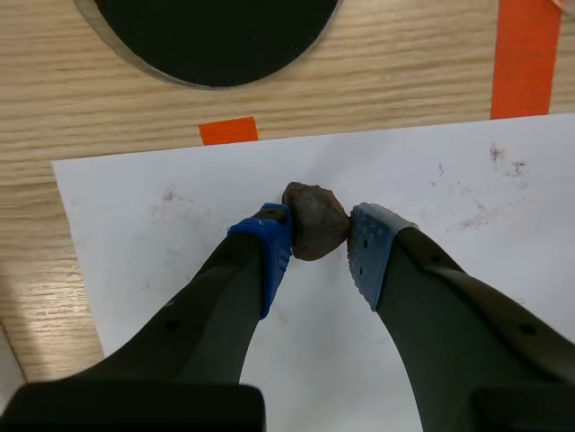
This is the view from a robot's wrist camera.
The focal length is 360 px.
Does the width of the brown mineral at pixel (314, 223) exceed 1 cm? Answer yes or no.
Yes
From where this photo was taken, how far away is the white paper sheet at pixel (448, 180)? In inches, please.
It's roughly 5 in from the lens.
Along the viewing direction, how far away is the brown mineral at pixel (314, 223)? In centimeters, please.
That's 13 cm.
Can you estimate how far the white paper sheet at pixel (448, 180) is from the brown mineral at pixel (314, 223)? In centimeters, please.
Estimated: 5 cm.
